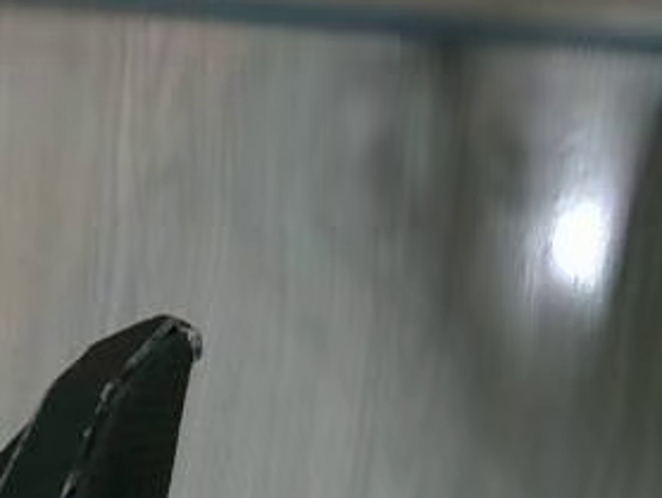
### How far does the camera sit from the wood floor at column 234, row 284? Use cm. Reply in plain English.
The range from the camera to the wood floor at column 234, row 284 is 56.9 centimetres.

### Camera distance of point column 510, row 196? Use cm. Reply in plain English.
The distance between the lens and point column 510, row 196 is 52.8 centimetres.

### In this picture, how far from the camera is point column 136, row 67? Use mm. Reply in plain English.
The estimated depth of point column 136, row 67 from the camera is 564 millimetres.

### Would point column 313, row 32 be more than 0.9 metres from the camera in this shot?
No.

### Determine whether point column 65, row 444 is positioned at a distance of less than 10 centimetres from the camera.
Yes.

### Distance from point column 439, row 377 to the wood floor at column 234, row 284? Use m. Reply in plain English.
From the wood floor at column 234, row 284 to point column 439, row 377 it is 0.130 metres.

